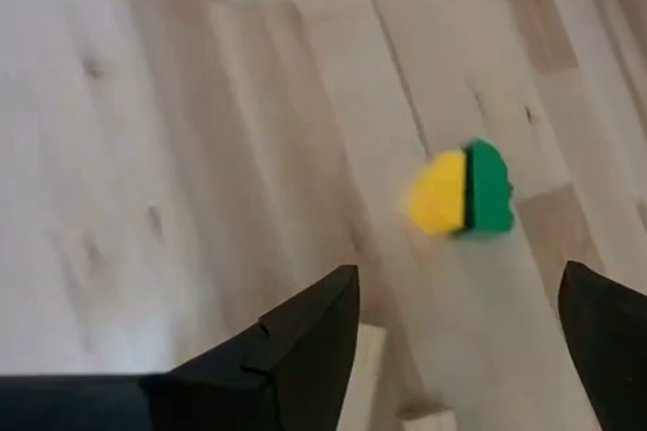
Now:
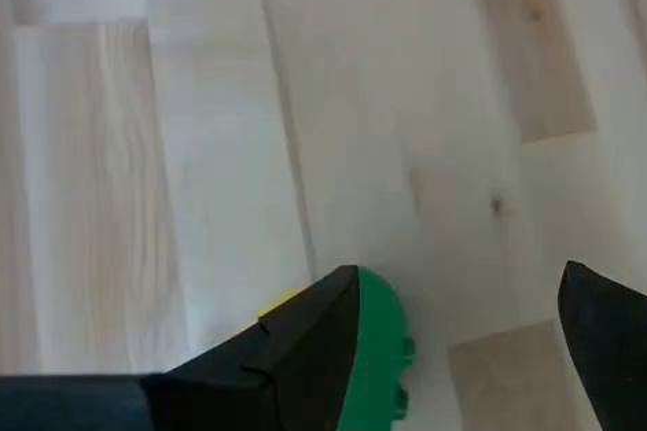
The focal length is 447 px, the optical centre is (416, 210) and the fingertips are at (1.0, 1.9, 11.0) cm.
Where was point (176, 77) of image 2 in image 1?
[321, 38]
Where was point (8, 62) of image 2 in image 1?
[212, 27]
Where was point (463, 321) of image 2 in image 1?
[522, 186]
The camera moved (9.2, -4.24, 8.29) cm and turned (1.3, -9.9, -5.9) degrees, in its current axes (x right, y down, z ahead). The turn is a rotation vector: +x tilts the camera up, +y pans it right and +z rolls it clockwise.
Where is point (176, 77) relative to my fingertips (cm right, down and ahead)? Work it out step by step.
Same point in image 1: (321, 38)
Lens distortion: small
Without the rotation = (321, 38) rotated by (-1.3, 9.9, 5.9) degrees = (417, 48)
Shift in x = 417 − 176 = 241 px
Pixels from centre = 417 − 416 = 1 px
Depth = (focal length × move right − pixels from centre × move ahead) ÷ shift = (447 × 9.2 − 1 × 8.29) ÷ 241 = (4112.4 − 8.29) ÷ 241 = 4104.11 ÷ 241 = 17.0 cm
Right of the camera = (x − centre x) × depth ÷ focal length = (176 − 416) × 17.0 ÷ 447 = -9.1 cm
Down from the camera = (y − centre y) × depth ÷ focal length = (77 − 210) × 17.0 ÷ 447 = -5.1 cm
Offset = (right, down, depth) − fingertips = (-9.1, -5.1, 17.0) − (1.0, 1.9, 11.0) = (-10.1, -7.0, 6.0) cm
Between the fingers? no
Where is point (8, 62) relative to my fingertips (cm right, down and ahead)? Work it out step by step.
Same point in image 1: (212, 27)
Lens distortion: small
Without the rotation = (212, 27) rotated by (-1.3, 9.9, 5.9) degrees = (318, 34)
Shift in x = 318 − 8 = 310 px
Pixels from centre = 318 − 416 = -98 px
Depth = (focal length × move right − pixels from centre × move ahead) ÷ shift = (447 × 9.2 − (-98) × 8.29) ÷ 310 = (4112.4 − (-812.42)) ÷ 310 = 4924.82 ÷ 310 = 15.9 cm
Right of the camera ≈ -14.7 cm
Down from the camera ≈ -5.4 cm
Offset = (right, down, depth) − fingertips = (-14.7, -5.4, 15.9) − (1.0, 1.9, 11.0) = (-15.7, -7.3, 4.9) cm
Between the fingers? no
